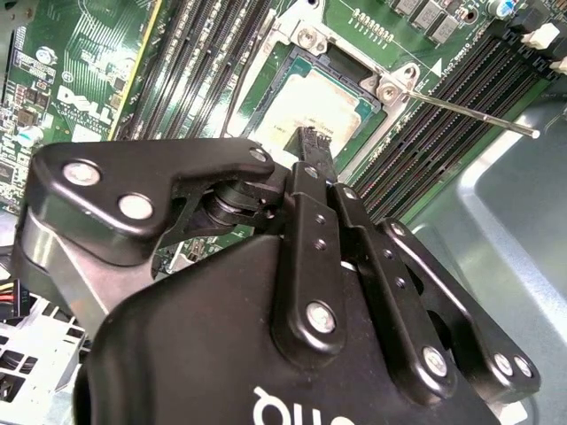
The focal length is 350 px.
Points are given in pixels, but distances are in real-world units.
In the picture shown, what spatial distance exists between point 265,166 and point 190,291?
60 millimetres

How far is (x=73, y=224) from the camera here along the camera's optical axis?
67 millimetres

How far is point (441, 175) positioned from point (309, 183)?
109 mm

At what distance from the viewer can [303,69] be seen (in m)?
0.161

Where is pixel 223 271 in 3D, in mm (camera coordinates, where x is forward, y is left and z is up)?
(74, 12, -13)

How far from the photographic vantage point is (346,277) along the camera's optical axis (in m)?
0.096

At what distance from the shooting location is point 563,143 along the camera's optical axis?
0.521 feet

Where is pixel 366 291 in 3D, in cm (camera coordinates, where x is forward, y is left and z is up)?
(9.4, -2.3, -2.2)

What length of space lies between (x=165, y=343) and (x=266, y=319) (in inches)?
0.84

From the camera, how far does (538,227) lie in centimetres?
15.1

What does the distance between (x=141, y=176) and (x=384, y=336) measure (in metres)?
0.067

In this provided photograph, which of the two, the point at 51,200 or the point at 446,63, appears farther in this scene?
the point at 446,63

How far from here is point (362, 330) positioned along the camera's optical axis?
0.080 m

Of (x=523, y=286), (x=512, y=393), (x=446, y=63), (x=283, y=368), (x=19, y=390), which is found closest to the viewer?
(x=283, y=368)

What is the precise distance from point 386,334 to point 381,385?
1.3 centimetres

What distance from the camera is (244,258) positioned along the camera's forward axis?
8.1 cm

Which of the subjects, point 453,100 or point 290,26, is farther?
point 453,100

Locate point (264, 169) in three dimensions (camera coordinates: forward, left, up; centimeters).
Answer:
(11.5, 0.6, 1.4)

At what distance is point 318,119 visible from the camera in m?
0.173

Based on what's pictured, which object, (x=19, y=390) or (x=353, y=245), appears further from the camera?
(x=19, y=390)

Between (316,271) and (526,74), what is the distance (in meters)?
0.159

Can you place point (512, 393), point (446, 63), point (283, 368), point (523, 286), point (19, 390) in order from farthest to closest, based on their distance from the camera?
point (19, 390) > point (446, 63) > point (523, 286) > point (512, 393) > point (283, 368)

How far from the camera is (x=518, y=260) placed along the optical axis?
0.494ft
